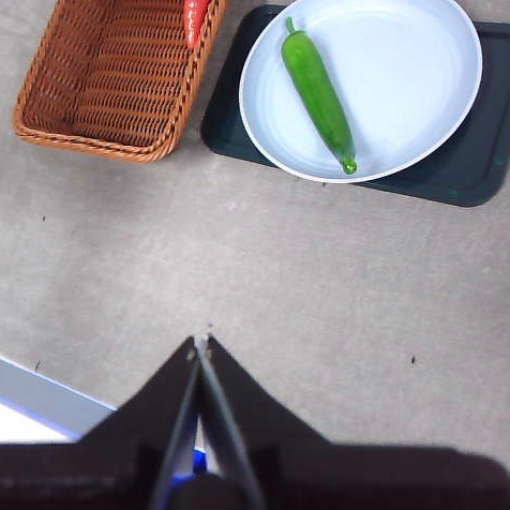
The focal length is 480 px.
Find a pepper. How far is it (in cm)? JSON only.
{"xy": [319, 90], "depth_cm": 41.7}
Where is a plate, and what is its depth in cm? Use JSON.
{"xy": [406, 75], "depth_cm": 42.2}
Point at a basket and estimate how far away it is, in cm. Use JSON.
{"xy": [118, 80], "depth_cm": 53.3}
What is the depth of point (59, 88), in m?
0.53
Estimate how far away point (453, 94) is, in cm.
39.8
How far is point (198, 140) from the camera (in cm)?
49.1
